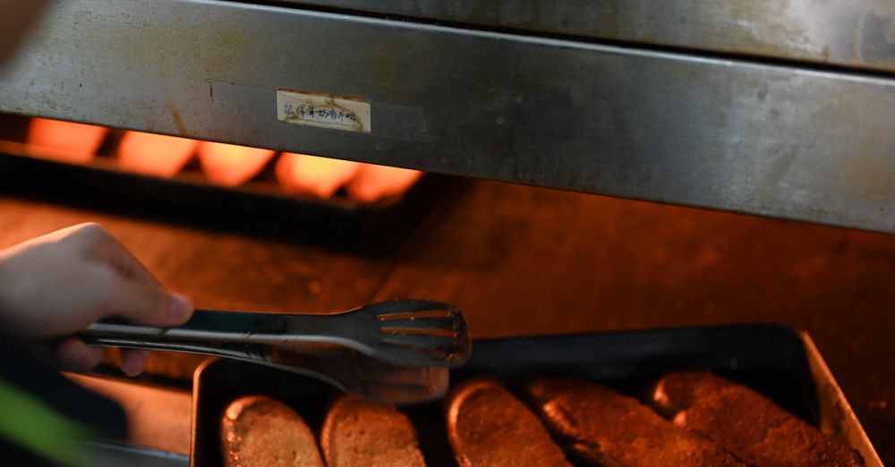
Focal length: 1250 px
[request] Find the distance between the point at 876,245 and the camera.
[reply] 113.4 cm.
[request] Where along the depth axis is the metal tongs, counting from the camera?
[reply] 80.6 cm.
[request] Has the point at 46,26 got more than 40 cm of space between it and the camera? (Y/N)
[reply] Y.
[request] The point at 140,334 or the point at 616,381: which one is nearer the camera?
[reply] The point at 140,334.
